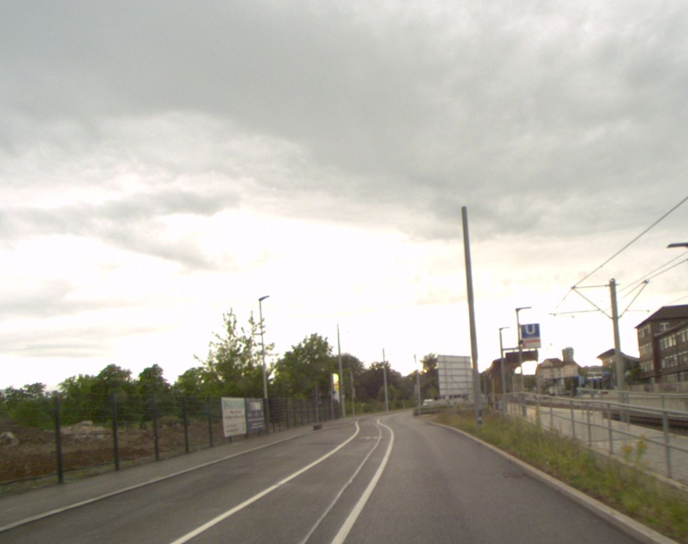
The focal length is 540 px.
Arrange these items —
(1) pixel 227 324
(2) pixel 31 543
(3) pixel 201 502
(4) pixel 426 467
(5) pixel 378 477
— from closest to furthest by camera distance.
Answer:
1. (2) pixel 31 543
2. (3) pixel 201 502
3. (5) pixel 378 477
4. (4) pixel 426 467
5. (1) pixel 227 324

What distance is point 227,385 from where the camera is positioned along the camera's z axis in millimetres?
58547

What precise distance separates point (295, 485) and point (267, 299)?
934 inches

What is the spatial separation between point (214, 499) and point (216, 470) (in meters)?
5.18

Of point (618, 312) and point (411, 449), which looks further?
point (618, 312)

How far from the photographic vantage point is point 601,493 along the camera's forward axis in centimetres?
698

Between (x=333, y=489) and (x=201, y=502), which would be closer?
(x=201, y=502)

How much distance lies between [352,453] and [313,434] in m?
12.6

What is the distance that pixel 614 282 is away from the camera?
26768 millimetres

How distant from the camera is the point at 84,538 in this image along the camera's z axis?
7.11 metres

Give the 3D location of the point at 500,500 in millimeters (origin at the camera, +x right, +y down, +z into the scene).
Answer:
(2521, 3622, 7960)

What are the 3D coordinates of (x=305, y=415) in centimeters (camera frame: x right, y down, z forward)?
(-293, 1095, 4096)

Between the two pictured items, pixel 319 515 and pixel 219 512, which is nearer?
pixel 319 515

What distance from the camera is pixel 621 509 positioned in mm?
6186

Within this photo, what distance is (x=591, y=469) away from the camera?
28.7 ft

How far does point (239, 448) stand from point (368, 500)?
13.9m

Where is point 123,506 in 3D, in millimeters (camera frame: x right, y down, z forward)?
(-3894, 4131, 9484)

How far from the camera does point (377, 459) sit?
48.0ft

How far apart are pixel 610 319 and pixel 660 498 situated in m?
22.6

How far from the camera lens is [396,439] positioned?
22.1 meters

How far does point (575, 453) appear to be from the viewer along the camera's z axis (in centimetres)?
1000

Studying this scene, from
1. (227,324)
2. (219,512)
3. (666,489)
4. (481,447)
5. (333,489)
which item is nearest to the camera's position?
(666,489)

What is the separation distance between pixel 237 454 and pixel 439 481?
10.3 meters
